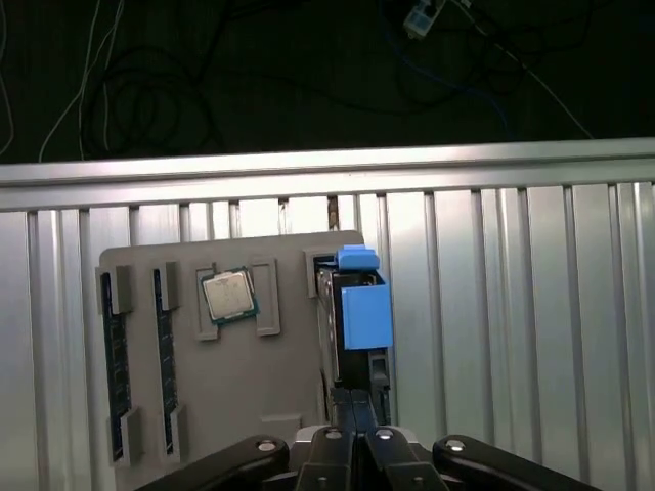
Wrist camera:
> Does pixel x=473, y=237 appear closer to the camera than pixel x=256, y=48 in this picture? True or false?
true
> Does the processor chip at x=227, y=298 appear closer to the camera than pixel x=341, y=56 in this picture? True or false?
true
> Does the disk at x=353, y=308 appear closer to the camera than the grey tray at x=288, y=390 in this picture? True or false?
true
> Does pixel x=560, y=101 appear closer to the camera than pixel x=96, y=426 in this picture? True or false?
false
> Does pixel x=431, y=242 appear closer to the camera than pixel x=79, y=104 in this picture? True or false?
true
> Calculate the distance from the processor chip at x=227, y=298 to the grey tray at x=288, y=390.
Estimated: 87 millimetres.
